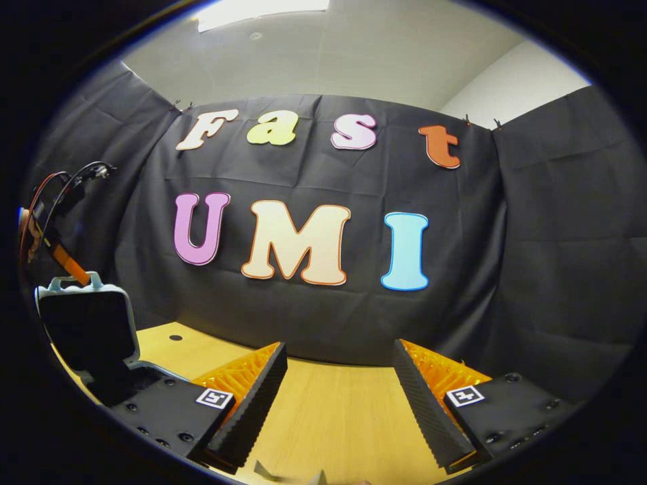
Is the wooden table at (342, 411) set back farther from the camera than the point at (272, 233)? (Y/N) N
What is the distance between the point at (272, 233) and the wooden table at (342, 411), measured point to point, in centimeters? about 65.8 centimeters
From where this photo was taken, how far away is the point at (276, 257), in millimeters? about 716 millimeters
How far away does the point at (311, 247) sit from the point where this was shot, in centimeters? about 71.8 centimeters
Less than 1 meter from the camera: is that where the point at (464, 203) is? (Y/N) Y
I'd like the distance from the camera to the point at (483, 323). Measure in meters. about 0.642 meters
